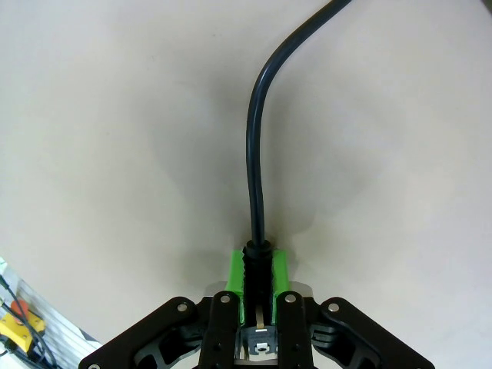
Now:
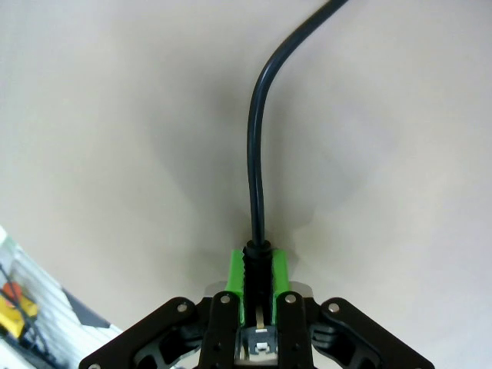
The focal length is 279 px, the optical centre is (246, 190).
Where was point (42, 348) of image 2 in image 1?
[50, 361]
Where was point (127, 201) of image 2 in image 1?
[109, 246]
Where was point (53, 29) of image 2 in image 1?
[29, 87]
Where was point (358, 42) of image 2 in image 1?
[315, 89]
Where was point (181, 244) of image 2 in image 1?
[158, 283]
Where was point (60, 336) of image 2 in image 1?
[67, 349]
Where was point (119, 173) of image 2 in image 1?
[99, 222]
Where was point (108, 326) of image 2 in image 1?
hidden
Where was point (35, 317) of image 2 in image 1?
[43, 332]
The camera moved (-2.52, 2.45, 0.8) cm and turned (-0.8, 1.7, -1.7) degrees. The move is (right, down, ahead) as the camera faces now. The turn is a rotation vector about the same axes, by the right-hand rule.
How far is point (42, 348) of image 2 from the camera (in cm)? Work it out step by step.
In image 1: (50, 361)
Lens distortion: too large to triangulate
Depth by eye ≈ 39.8 cm
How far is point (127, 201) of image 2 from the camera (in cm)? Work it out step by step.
In image 1: (109, 246)
Lens distortion: too large to triangulate
Depth by eye ≈ 15.3 cm
